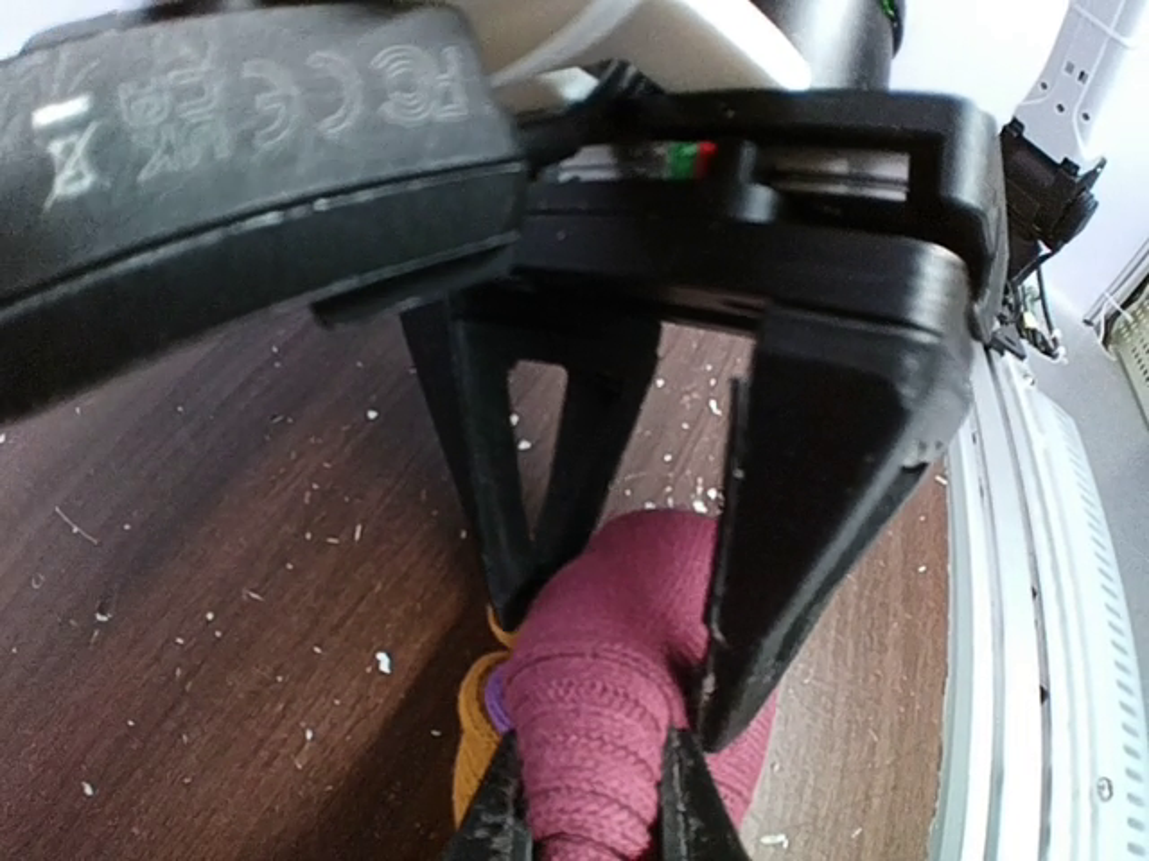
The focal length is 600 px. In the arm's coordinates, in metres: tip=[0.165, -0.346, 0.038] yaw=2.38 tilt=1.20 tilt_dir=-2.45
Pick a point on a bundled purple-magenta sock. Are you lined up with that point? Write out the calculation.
Bundled purple-magenta sock: pixel (613, 637)
Spot straight below the gripper: (595, 756)
Gap right in the image ≈ -0.002 m
Gap up in the image ≈ 0.016 m
Image right, in the arm's axes = (cos(yaw), sin(yaw)) = (cos(2.38), sin(2.38)) = (-0.724, 0.690)
Image up, in the arm's axes = (-sin(yaw), cos(yaw)) = (-0.690, -0.724)
Move = gap right * image right + gap up * image up = -0.002 * (-0.724, 0.690) + 0.016 * (-0.690, -0.724) = (-0.010, -0.013) m
Goal = tip + move = (0.165, -0.346) + (-0.010, -0.013) = (0.155, -0.359) m
Length of the move = sqrt((-0.010)^2 + (-0.013)^2) = 0.016 m
Lined up (within 0.02 m)? 0.016 < 0.02, so yes
